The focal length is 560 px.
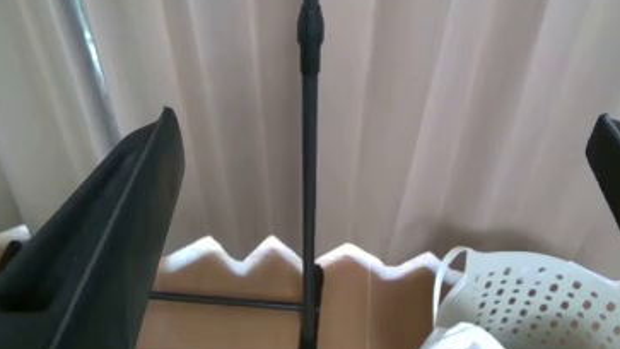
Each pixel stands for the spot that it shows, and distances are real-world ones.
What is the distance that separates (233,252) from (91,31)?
657 mm

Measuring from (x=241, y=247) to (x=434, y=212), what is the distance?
0.48m

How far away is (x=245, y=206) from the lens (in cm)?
130.5

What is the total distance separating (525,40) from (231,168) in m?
0.64

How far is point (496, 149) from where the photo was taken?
109.6 cm

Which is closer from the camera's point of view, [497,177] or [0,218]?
[497,177]

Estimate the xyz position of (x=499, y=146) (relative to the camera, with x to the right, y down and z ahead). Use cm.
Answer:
(38.0, -5.6, 108.6)

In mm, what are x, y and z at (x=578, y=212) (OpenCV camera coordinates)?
(620, 89, 1243)

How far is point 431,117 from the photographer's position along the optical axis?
1055mm

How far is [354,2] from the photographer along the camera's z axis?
95.1cm

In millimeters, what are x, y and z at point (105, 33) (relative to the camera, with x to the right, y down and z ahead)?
(-344, -238, 958)

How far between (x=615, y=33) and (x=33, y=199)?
48.71 inches

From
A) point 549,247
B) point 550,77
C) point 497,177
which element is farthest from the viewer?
point 549,247

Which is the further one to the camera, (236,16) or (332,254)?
(332,254)

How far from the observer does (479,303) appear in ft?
3.71

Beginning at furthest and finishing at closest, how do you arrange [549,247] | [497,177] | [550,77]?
[549,247] → [497,177] → [550,77]

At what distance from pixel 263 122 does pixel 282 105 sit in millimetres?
82

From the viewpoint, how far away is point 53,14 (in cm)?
94.7

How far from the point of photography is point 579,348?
3.720 feet

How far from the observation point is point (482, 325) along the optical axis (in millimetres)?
1198

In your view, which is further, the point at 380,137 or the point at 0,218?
the point at 0,218

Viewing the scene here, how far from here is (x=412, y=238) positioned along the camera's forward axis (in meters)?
1.37

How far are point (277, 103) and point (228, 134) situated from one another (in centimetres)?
11.8
